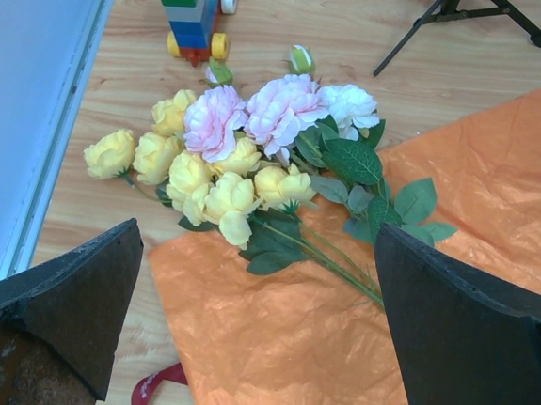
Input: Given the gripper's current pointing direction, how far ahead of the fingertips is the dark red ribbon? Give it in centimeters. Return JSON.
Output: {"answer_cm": 0.8}
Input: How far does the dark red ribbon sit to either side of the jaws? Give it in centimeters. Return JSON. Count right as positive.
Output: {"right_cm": -7.3}
